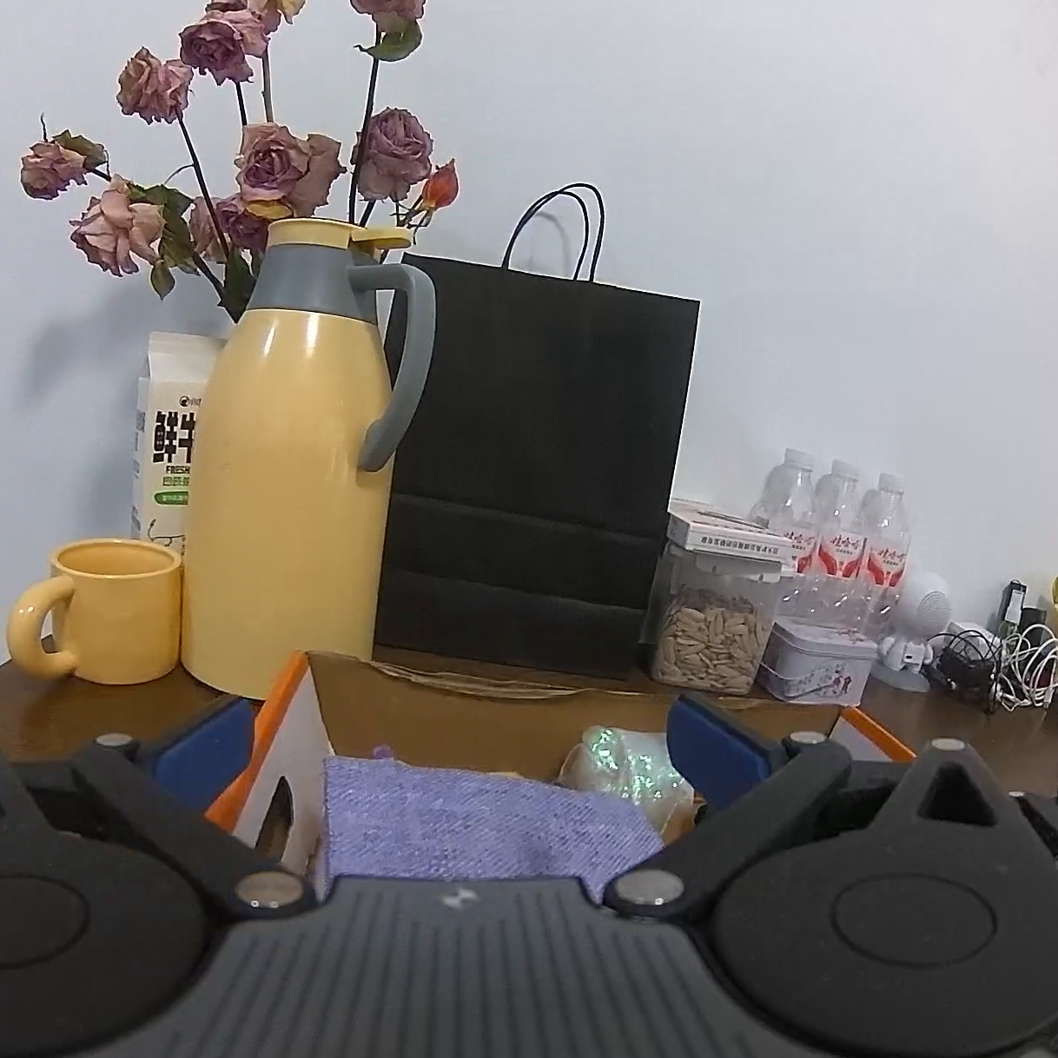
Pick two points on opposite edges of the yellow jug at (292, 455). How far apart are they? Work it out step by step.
Physical size ≈ 12.8 cm
Edges: (197, 436), (390, 476)
Size in the image = sqrt((390 - 197)^2 + (476 - 436)^2) = 197 px
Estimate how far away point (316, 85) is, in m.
0.558
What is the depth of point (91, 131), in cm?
56.8
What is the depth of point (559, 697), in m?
0.336
